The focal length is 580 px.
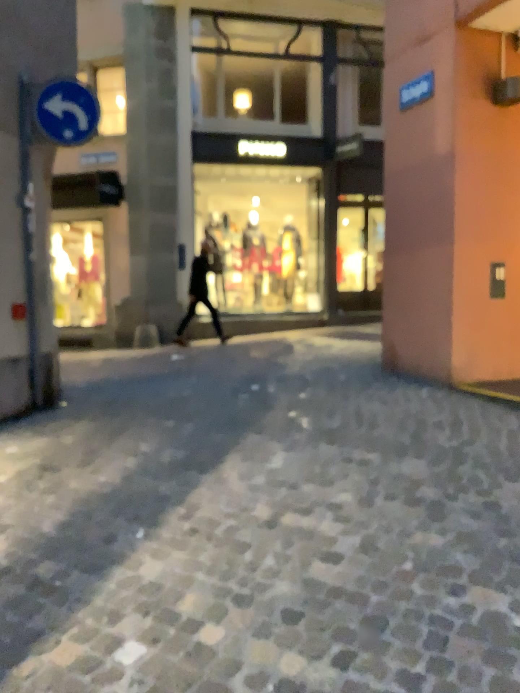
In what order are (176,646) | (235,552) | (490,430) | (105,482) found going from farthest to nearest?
(490,430)
(105,482)
(235,552)
(176,646)

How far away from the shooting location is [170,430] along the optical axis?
4.07 m

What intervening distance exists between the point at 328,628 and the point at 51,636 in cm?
93

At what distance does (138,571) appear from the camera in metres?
2.32

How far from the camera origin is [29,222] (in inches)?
185

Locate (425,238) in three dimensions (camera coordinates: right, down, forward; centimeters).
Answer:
(141, -85, 492)

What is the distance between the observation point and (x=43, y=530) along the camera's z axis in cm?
274

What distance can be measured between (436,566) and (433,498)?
60 cm

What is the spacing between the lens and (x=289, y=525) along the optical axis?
261 cm

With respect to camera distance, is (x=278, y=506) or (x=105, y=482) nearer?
(x=278, y=506)

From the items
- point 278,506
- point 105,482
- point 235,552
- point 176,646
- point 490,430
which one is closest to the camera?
point 176,646

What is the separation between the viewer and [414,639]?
1829mm

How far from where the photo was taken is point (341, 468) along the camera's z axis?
3.22 metres

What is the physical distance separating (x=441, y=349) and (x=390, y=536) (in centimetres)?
267

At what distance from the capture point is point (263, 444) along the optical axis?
12.1 feet

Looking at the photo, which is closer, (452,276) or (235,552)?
(235,552)

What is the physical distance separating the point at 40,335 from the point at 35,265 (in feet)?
1.90

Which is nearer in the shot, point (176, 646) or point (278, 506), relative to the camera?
point (176, 646)

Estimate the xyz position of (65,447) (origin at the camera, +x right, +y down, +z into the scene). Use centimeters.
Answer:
(-129, 72, 388)

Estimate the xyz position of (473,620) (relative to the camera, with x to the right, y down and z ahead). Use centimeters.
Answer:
(70, 92, 189)

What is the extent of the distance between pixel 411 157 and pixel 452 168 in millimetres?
442

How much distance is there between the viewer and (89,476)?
3352mm

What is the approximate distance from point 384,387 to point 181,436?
179cm
